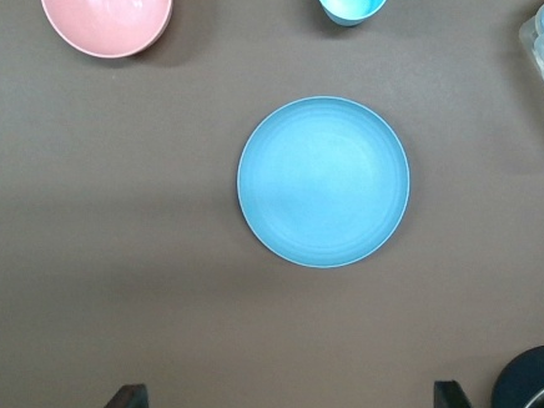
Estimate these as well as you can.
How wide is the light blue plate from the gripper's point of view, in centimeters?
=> Around 20.3 cm, I'd say.
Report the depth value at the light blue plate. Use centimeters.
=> About 58.0 cm from the camera.
